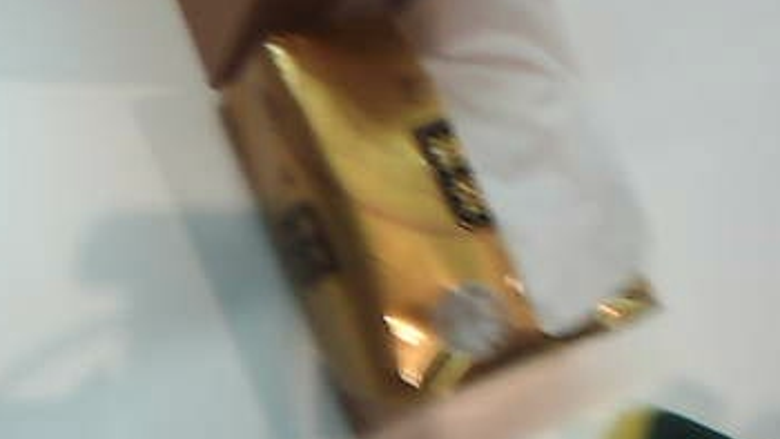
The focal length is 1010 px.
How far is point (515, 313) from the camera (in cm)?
31.8
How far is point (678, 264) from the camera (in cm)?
41.6
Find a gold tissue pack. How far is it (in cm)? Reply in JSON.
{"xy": [388, 237], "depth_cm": 32.0}
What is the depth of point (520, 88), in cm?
34.5
